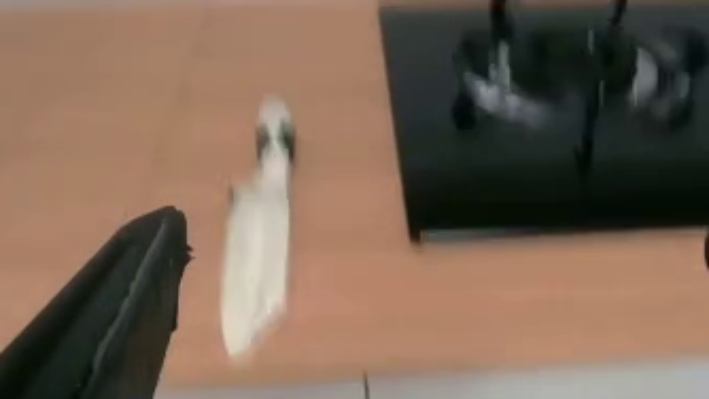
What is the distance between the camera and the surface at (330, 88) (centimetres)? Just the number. 61.0
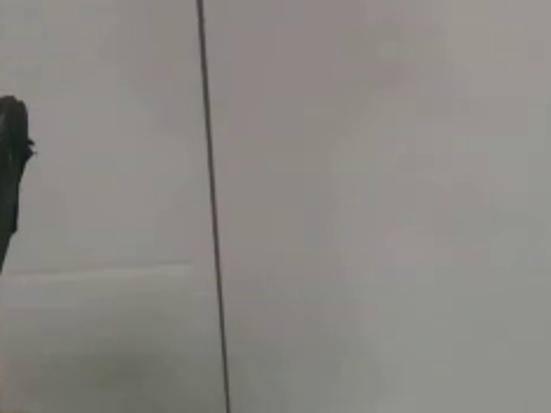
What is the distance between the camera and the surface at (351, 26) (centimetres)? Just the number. 36.0
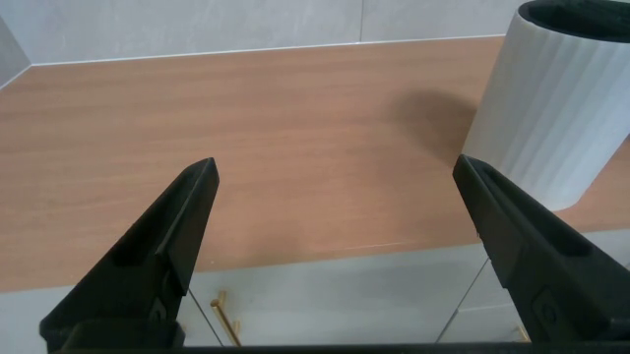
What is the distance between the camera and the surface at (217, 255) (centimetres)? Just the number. 33.7
